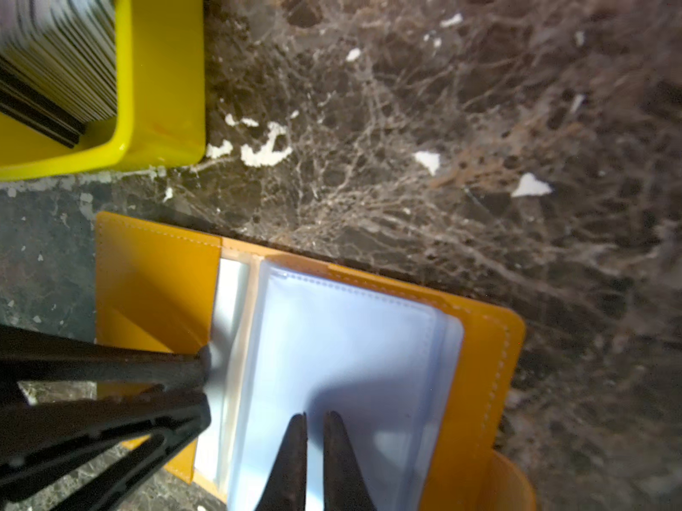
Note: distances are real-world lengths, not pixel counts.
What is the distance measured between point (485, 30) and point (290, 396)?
0.12 metres

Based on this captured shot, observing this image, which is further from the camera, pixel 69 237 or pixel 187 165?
pixel 69 237

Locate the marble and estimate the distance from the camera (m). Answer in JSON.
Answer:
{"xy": [438, 132], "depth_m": 0.091}

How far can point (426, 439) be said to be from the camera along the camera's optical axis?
88 millimetres

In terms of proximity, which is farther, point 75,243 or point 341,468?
point 75,243

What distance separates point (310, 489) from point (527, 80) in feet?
0.45

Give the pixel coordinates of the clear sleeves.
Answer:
(349, 345)

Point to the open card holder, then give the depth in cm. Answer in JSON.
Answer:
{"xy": [154, 283], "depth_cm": 11.5}

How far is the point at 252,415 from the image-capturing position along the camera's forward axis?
105 millimetres

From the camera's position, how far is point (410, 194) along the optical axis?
9.4cm

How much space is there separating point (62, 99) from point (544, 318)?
18.0cm

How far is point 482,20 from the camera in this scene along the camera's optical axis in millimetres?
88

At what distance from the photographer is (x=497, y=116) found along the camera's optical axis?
0.09 m

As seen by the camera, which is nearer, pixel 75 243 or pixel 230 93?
pixel 230 93

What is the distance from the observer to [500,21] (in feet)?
0.28

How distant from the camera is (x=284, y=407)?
0.10m

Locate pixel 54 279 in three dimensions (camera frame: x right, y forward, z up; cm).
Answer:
(-15.7, 14.1, -1.2)

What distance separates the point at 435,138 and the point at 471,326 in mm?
53

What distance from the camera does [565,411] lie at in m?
0.09

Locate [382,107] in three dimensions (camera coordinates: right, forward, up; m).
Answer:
(0.013, 0.095, 0.044)
